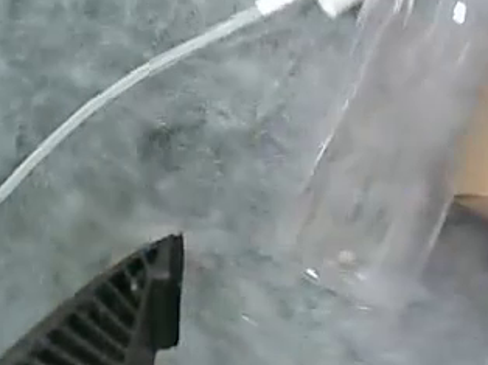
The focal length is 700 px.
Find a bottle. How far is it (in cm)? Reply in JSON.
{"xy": [443, 30], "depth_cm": 20.8}
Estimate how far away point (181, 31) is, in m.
0.218
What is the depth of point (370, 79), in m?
0.211
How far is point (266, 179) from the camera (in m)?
0.212
